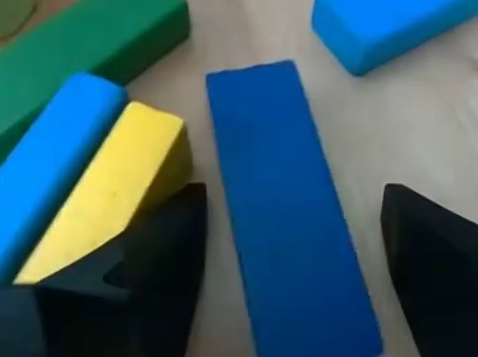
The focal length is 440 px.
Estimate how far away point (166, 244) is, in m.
0.074
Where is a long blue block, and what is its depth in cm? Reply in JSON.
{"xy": [308, 301], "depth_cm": 8.5}
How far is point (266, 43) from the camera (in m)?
0.135
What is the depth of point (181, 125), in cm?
9.3
